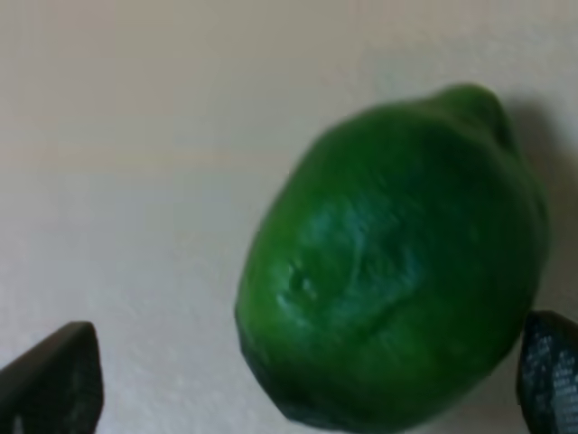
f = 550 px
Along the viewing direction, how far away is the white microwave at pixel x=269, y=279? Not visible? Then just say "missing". missing
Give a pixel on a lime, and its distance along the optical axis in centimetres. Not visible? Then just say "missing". x=398, y=270, 10.4 centimeters
